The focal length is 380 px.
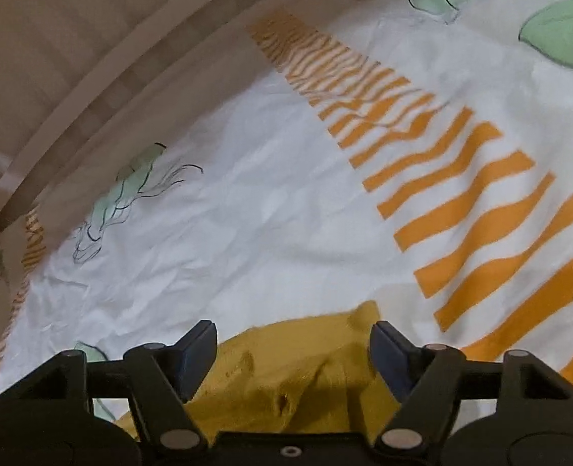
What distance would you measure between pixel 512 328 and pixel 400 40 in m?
0.357

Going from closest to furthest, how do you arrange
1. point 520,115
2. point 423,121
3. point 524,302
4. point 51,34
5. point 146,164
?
1. point 524,302
2. point 520,115
3. point 423,121
4. point 146,164
5. point 51,34

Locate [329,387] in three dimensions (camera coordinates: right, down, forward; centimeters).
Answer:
(2.0, 7.3, 16.9)

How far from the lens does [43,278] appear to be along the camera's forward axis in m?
0.699

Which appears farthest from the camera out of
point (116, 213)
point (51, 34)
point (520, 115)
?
point (51, 34)

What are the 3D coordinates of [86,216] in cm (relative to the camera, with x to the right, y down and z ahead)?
(-45.9, -4.1, 78.4)

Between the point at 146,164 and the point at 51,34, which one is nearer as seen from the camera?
the point at 146,164

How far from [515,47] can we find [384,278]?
24.2cm

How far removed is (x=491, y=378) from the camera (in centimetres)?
7.8

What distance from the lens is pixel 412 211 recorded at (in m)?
0.218

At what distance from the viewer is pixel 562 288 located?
0.133 meters

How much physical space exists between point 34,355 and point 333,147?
0.548 m

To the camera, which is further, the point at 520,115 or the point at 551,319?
the point at 520,115

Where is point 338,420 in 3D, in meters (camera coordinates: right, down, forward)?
(0.023, 0.085, 0.155)

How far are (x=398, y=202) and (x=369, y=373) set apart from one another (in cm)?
11.3

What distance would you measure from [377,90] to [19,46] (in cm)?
104.2

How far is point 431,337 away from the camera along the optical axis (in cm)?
16.5

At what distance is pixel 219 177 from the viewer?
421 millimetres

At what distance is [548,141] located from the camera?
0.178 m

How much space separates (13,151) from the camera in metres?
0.965

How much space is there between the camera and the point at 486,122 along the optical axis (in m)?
0.217

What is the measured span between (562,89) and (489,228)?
13.2 centimetres

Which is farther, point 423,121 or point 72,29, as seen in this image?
point 72,29
